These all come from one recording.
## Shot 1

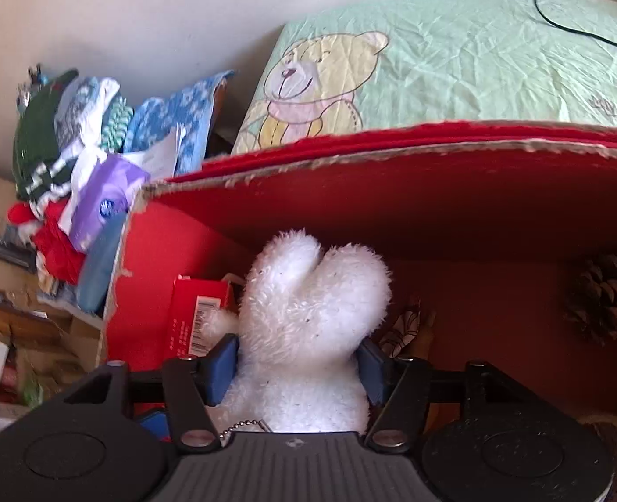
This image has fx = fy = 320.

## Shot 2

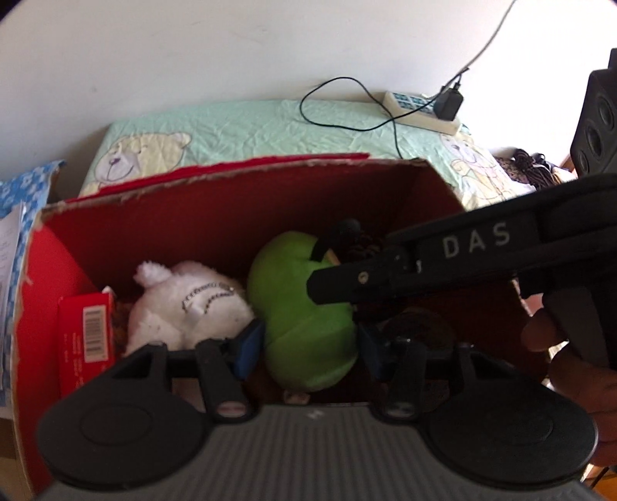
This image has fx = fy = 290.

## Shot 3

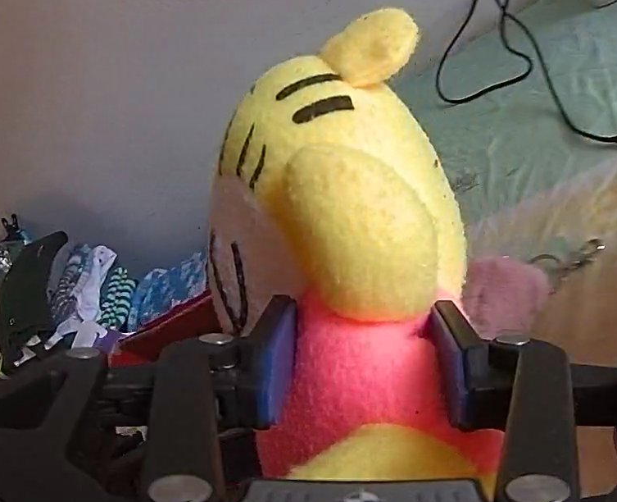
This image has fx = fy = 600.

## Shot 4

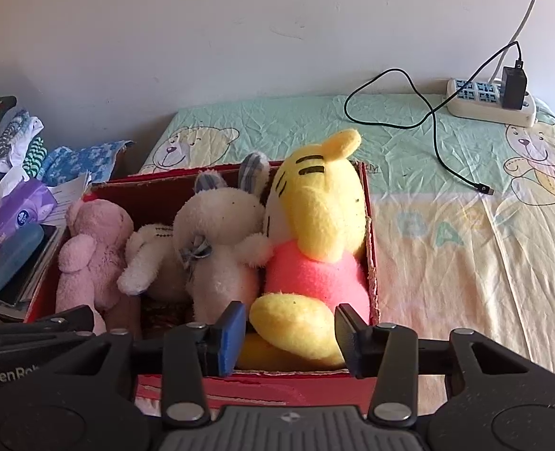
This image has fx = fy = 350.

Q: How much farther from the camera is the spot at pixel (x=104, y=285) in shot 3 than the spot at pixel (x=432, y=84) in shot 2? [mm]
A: 500 mm
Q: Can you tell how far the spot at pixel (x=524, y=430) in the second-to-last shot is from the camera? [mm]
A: 70 mm
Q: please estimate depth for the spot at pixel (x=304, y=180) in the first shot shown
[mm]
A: 133 mm
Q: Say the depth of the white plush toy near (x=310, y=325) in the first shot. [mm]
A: 117 mm
